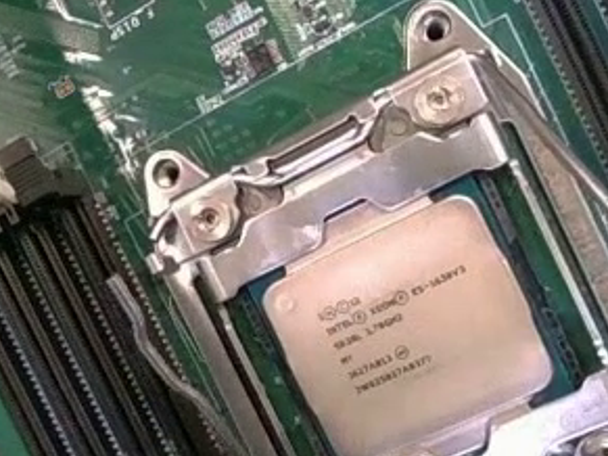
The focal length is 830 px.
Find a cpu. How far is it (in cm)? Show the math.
Location: (435, 331)
Edges: (302, 391), (519, 286)
Size in pixels = √((519 − 302)² + (391 − 286)²) = 241 px
Real size ≈ 4.3 cm
Depth = focal length × real size ÷ size in pixels = 830 × 4.3 ÷ 241 = 14.8 cm
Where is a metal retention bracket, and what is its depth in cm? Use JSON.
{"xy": [235, 226], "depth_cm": 15.4}
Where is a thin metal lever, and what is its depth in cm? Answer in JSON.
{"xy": [159, 365], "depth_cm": 16.6}
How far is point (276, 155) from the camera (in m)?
0.151
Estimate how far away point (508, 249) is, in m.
0.147
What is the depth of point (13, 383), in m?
0.173
